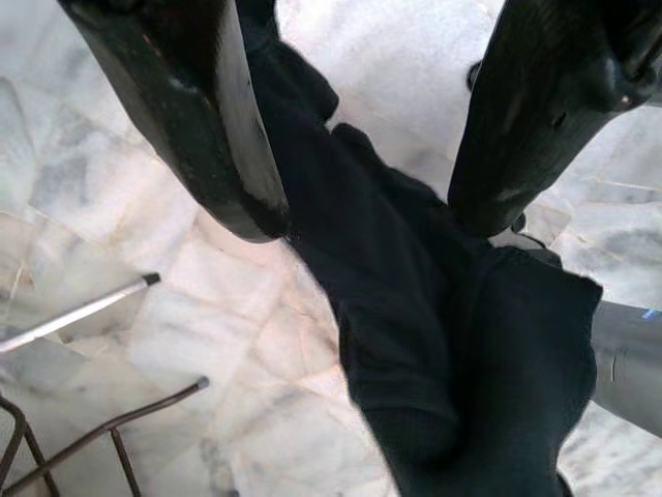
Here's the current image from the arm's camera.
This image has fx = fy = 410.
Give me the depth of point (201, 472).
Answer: 113.1 cm.
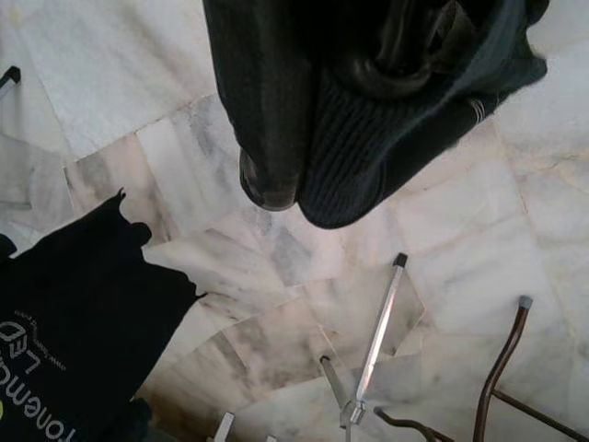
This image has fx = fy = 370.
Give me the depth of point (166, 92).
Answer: 80.6 cm.
